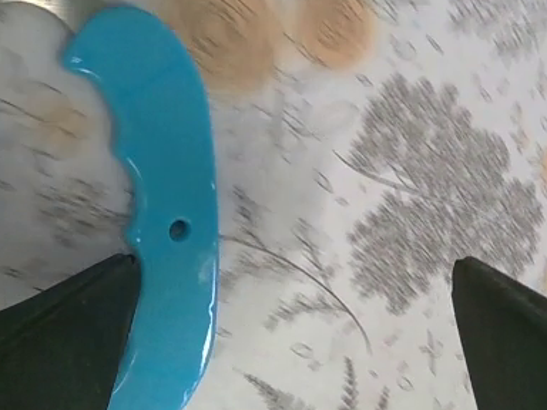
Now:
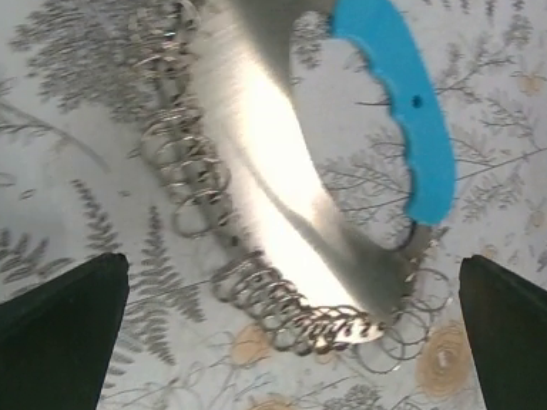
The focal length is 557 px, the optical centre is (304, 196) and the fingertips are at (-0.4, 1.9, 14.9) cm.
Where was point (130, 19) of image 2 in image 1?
[425, 230]
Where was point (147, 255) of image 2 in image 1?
out of view
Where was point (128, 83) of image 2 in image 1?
[407, 282]
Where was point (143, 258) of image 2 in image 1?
out of view
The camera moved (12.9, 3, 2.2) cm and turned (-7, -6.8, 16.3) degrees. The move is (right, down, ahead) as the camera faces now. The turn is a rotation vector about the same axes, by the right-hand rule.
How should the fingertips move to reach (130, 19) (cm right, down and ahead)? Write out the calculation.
Match in image 1: (425, 230)
Lens distortion: small
With the camera's turn undone = (425, 230) rotated by (7, 6.8, -16.3) degrees = (491, 116)
Parallax in x = 491 - 130 = 361 px
Pixels from centre = 491 - 304 = 187 px
Depth = (focal length * move right - pixels from centre * move ahead) / parallax = (557 * 12.9 - 187 * 2.2) / 361 = (7185.3 - 411.4) / 361 = 6773.9 / 361 = 18.8 cm
Right of the camera = (x - centre x) * depth / focal length = (130 - 304) * 18.8 / 557 = -5.9 cm
Down from the camera = (y - centre y) * depth / focal length = (19 - 196) * 18.8 / 557 = -6.0 cm
Offset = (right, down, depth) - fingertips = (-5.9, -6.0, 18.8) - (-0.4, 1.9, 14.9) = (-5.5, -7.9, 3.9) cm
Is that point where the fingertips would close? no
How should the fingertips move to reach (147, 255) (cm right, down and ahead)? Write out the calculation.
Match in image 1: out of view, so can't triangulate
Depth: about 19.9 cm
Right of the camera = (x - centre x) * depth / focal length = (147 - 304) * 19.9 / 557 = -5.6 cm
Down from the camera = (y - centre y) * depth / focal length = (255 - 196) * 19.9 / 557 = 2.1 cm
Offset = (right, down, depth) - fingertips = (-5.6, 2.1, 19.9) - (-0.4, 1.9, 14.9) = (-5.2, 0.2, 5.0) cm
Is that point where the fingertips would close? no
